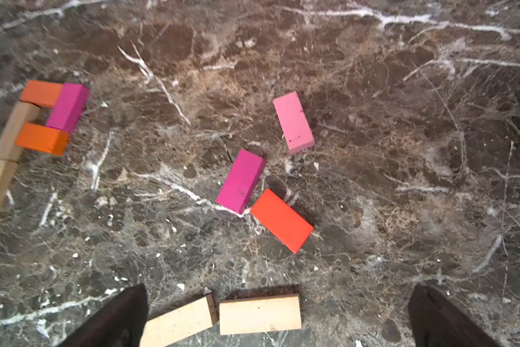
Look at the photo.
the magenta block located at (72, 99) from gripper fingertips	39 cm
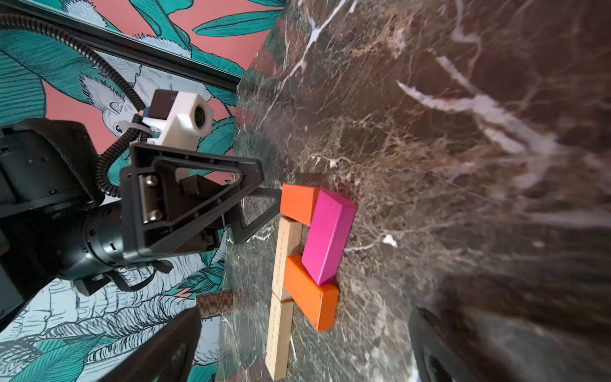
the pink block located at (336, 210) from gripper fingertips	7 cm
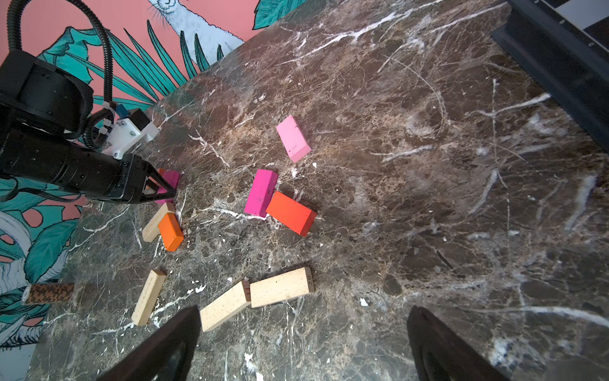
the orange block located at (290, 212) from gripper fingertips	17 cm
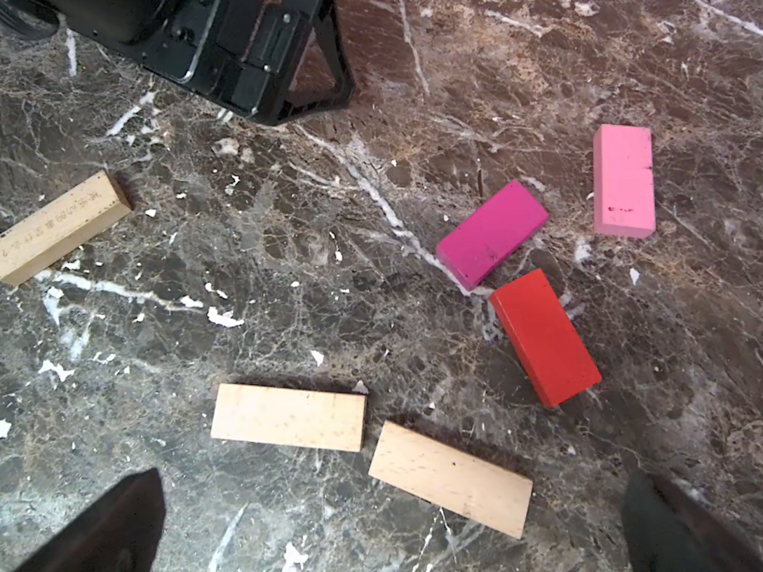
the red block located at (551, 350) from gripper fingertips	17 cm
